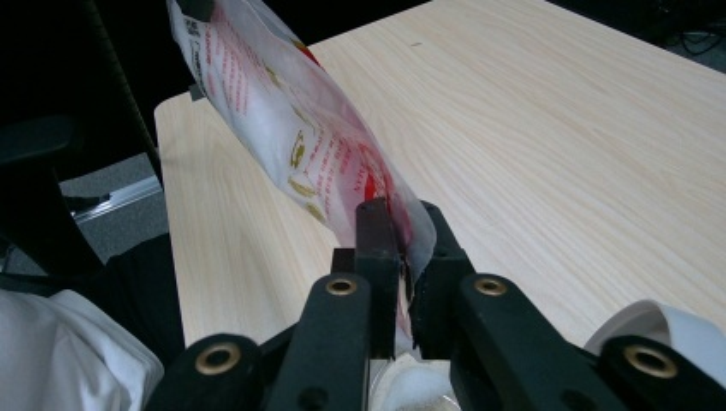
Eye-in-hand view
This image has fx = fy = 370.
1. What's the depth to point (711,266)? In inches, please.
It's 10.6 inches away.
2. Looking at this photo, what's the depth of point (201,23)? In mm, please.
Its depth is about 154 millimeters.
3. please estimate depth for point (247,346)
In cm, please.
5.7 centimeters or so.
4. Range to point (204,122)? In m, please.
Close to 0.488 meters.
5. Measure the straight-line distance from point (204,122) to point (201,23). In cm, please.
That's roughly 36.4 centimeters.
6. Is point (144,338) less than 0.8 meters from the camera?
yes
